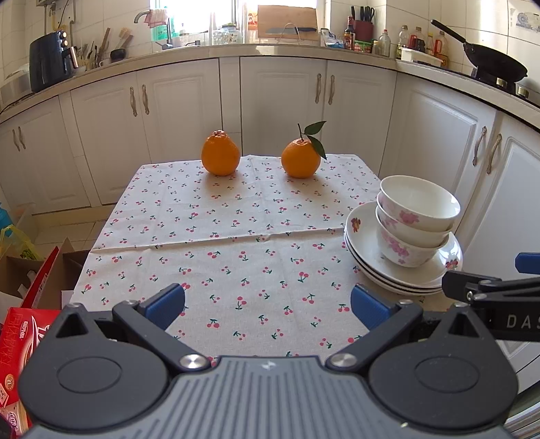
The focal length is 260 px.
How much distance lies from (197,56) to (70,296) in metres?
0.98

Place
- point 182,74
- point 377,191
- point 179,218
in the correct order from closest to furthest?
point 179,218
point 377,191
point 182,74

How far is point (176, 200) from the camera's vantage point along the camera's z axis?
0.45 meters

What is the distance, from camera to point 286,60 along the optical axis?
945mm

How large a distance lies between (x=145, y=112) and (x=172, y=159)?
273 mm

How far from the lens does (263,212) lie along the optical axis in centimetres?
43.3

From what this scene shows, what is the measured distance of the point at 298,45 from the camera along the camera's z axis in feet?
2.87

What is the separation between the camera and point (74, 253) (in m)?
0.63

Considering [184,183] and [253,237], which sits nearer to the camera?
[253,237]

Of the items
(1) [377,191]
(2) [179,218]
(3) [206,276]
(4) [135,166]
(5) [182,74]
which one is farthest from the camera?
(4) [135,166]

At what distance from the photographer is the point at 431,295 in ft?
0.95

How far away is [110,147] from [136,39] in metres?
0.74

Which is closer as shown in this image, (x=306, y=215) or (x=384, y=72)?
(x=306, y=215)

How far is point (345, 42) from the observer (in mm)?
1224

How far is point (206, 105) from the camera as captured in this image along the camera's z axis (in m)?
1.03

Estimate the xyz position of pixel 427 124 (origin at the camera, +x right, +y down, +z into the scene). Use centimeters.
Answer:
(66.0, -40.1, 87.3)

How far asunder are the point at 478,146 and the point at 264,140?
36.07 inches

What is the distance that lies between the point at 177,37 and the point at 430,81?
136.8 centimetres

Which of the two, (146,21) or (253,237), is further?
(146,21)

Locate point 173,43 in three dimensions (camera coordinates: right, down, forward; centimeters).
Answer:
(-55.4, -102.4, 115.3)

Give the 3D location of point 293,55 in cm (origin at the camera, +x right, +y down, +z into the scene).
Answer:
(9.8, -68.2, 90.7)

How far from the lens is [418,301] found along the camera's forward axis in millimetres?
283

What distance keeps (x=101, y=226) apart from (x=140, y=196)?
1070 mm
